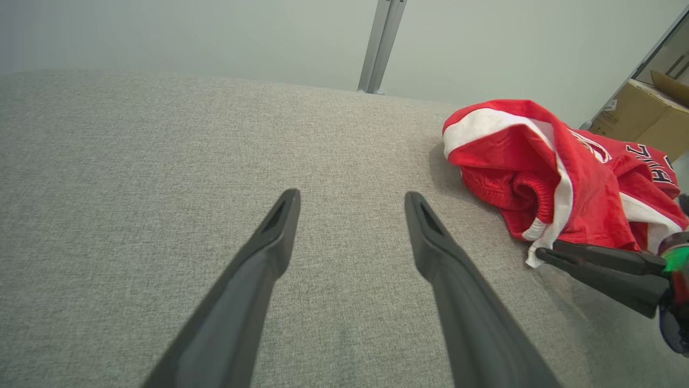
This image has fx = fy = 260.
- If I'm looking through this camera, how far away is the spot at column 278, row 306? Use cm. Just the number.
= 16.7
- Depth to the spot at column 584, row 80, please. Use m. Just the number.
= 0.912
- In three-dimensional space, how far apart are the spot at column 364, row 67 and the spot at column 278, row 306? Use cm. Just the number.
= 71.3
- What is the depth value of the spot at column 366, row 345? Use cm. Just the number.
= 16.4
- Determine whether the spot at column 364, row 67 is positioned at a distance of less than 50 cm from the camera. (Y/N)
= N.
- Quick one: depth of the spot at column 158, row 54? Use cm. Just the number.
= 57.8
